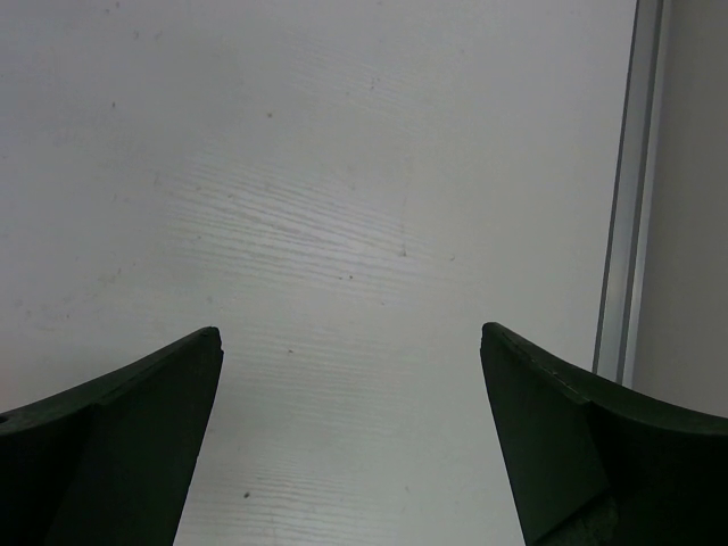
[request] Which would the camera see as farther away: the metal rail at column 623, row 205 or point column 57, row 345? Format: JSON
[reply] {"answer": "metal rail at column 623, row 205"}
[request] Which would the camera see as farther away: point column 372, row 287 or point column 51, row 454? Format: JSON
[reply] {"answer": "point column 372, row 287"}
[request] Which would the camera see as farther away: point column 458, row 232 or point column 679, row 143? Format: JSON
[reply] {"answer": "point column 679, row 143"}
